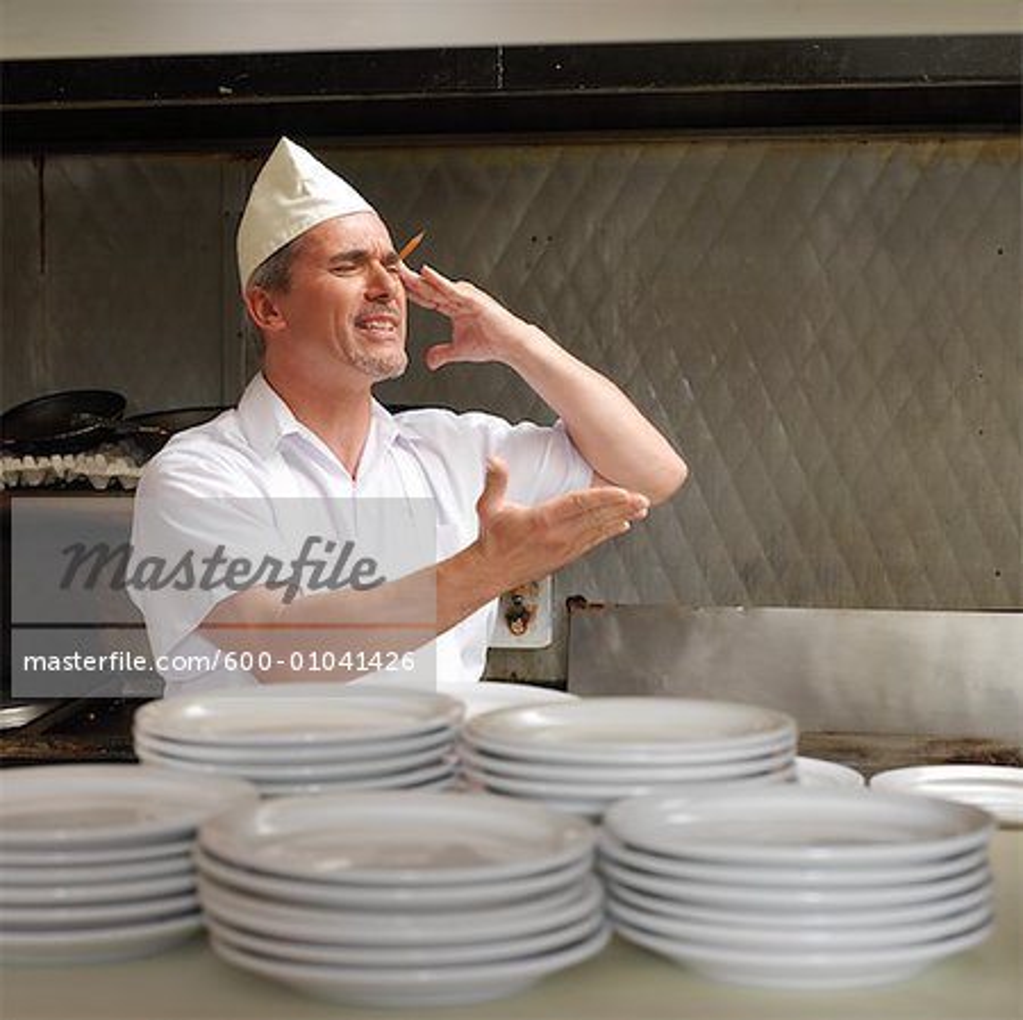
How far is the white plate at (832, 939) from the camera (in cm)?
102.3
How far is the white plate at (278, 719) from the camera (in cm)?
135.9
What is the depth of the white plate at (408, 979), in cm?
98.7
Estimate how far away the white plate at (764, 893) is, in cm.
102.4
